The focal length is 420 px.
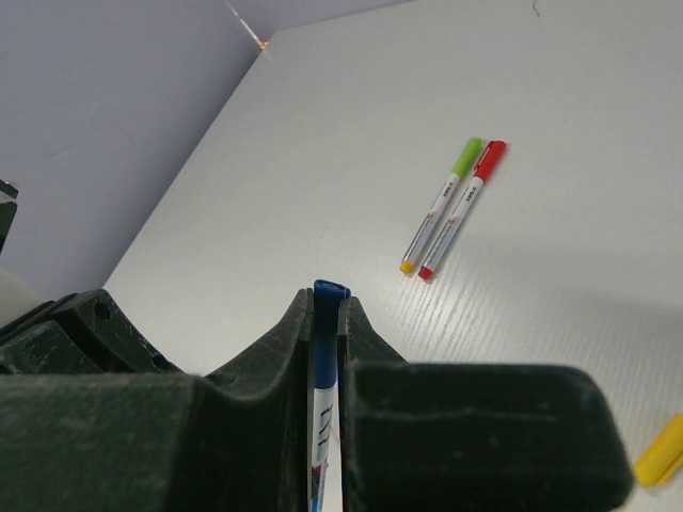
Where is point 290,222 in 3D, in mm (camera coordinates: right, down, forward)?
(-66, -34, 472)

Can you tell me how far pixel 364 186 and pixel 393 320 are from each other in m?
0.158

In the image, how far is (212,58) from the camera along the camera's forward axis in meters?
0.738

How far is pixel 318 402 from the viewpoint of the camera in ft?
0.520

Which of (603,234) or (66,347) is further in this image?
(603,234)

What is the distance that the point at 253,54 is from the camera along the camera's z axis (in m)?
0.798

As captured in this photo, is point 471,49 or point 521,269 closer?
point 521,269

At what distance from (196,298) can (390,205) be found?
0.835 ft

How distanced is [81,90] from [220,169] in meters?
0.228

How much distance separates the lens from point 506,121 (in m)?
0.385

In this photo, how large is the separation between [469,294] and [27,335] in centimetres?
27.0

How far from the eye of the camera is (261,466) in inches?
2.38

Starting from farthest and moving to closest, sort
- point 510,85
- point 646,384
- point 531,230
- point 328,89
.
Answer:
point 328,89
point 510,85
point 531,230
point 646,384

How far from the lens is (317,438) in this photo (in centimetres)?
16.5

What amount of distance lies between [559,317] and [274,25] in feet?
2.275

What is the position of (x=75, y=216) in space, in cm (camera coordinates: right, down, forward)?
(-41.0, -5.5, 62.1)

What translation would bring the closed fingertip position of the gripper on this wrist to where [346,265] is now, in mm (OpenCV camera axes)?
(0, -5, 249)

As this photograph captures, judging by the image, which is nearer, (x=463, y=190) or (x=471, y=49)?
(x=463, y=190)

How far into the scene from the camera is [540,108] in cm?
37.1

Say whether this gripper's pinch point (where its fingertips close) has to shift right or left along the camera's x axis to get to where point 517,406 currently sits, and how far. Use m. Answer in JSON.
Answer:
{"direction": "right", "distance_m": 0.016}

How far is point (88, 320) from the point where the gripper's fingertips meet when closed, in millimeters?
100

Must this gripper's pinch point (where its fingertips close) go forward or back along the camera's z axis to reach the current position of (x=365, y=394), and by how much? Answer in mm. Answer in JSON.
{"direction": "back", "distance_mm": 110}

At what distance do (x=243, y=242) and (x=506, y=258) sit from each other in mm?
303

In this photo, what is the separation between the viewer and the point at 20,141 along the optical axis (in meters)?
0.558

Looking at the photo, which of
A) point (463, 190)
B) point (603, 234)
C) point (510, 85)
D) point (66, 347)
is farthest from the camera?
point (510, 85)

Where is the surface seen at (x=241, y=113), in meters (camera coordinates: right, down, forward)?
(-0.171, -0.221, 0.663)

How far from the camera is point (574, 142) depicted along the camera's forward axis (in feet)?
1.108
